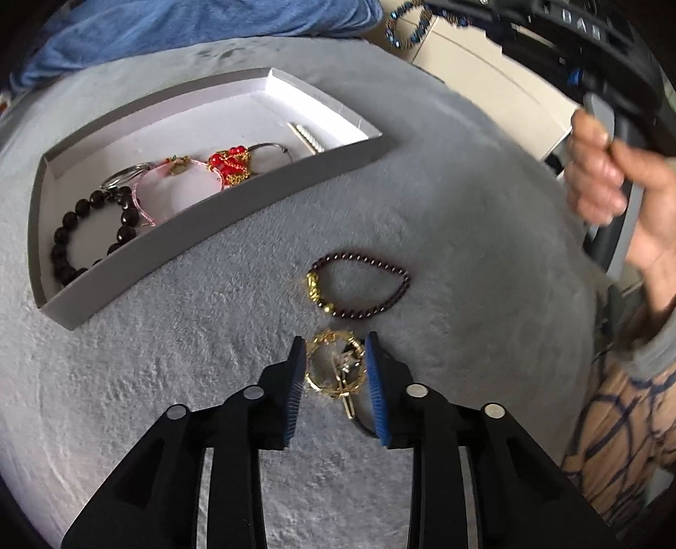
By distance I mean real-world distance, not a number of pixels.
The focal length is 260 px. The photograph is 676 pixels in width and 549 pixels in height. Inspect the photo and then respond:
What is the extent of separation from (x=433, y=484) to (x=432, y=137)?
0.412m

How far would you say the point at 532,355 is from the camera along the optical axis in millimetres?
189

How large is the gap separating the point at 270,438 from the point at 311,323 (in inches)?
3.39

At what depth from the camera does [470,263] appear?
0.217m

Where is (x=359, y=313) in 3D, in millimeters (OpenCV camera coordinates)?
(13, 21, 158)

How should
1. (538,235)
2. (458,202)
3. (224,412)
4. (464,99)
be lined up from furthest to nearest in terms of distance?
1. (464,99)
2. (538,235)
3. (458,202)
4. (224,412)

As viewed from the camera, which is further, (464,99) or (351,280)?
(464,99)

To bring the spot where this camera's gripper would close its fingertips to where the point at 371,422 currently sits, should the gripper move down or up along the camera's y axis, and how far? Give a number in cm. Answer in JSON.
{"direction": "down", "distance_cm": 4.5}

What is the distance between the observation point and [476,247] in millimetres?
233

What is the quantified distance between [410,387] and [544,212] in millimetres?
501

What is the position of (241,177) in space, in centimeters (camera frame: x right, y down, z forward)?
(-7.0, -7.4, 16.8)

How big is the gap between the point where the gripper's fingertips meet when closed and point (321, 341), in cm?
1.6

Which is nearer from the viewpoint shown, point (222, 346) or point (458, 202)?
point (222, 346)

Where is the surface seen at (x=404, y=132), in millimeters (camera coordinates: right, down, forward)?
(91, -203, 310)

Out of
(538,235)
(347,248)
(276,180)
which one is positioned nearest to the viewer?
(276,180)

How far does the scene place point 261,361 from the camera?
129mm

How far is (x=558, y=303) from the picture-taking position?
24.7cm

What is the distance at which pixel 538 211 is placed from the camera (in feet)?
1.173

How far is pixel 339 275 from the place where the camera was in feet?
0.553

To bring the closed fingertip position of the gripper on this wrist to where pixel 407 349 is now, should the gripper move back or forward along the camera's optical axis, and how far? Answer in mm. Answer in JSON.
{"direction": "forward", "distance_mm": 26}

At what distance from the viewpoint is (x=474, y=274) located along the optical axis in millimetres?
212

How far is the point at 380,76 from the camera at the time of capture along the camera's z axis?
17.81 inches

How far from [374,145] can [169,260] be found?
7.54 inches

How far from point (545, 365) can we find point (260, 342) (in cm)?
26.4

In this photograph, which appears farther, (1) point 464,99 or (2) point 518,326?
(1) point 464,99

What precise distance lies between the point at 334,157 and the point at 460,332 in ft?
0.532

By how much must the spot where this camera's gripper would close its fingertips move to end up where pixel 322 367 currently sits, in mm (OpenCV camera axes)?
(-8, 14, 7)
